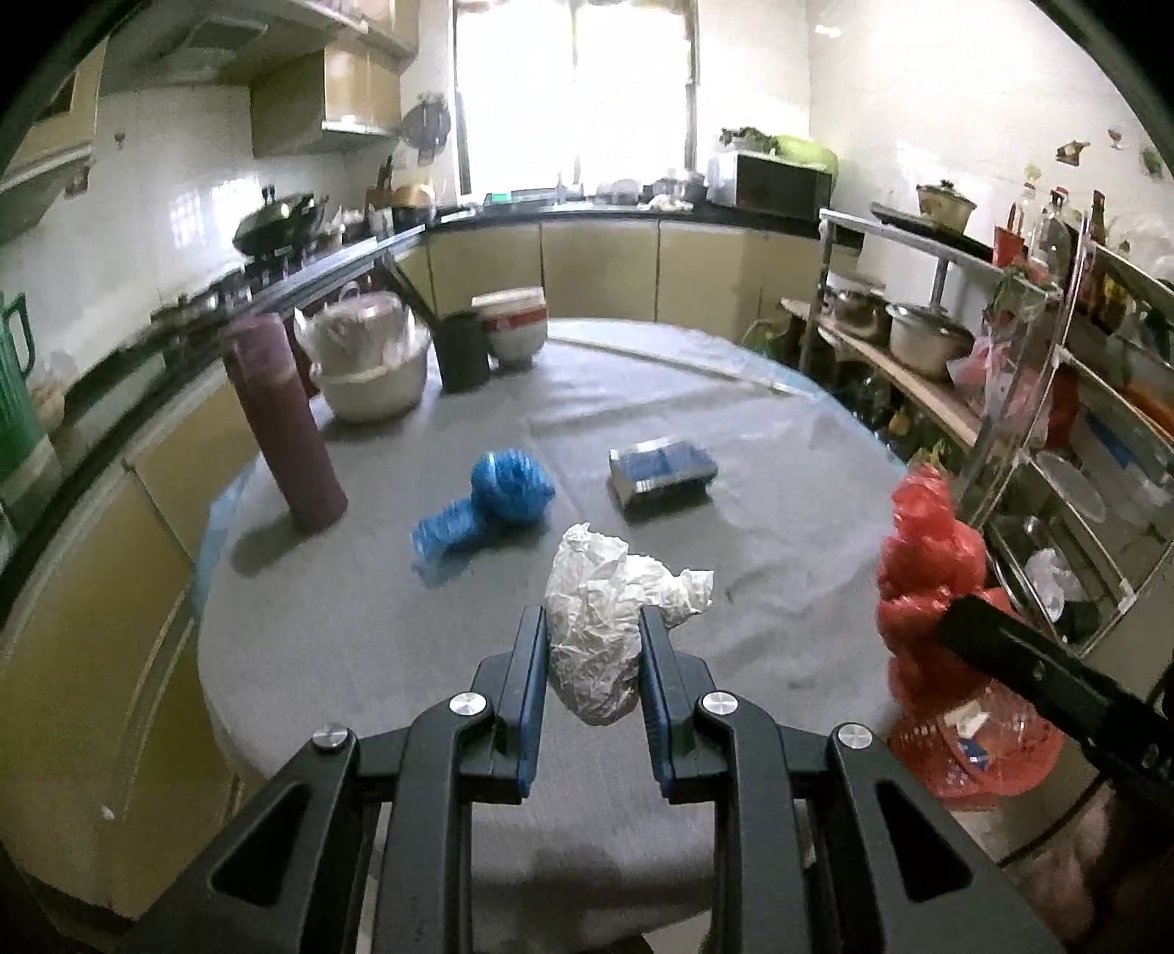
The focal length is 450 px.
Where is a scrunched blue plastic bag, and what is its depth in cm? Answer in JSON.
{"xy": [511, 485], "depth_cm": 37.3}
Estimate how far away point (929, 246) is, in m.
0.546
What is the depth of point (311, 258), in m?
0.942
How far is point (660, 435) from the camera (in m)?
0.519
